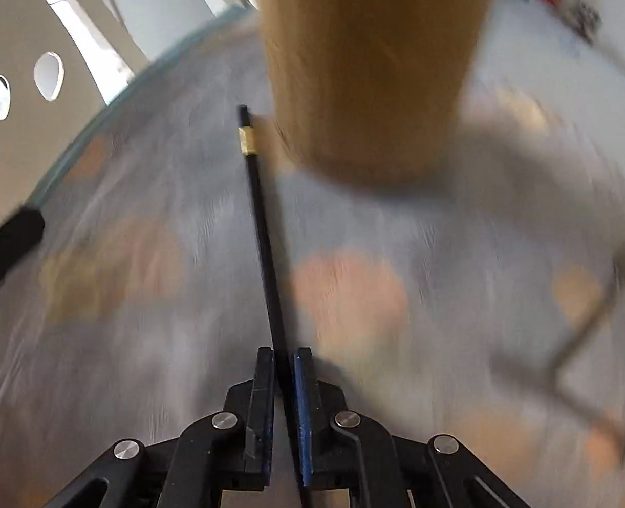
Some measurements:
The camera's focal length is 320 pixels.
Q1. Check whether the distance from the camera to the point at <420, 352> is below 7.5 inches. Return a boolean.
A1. true

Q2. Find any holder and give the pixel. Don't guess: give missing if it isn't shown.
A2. <370, 54>

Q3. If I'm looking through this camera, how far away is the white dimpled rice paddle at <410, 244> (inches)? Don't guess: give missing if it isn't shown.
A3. missing

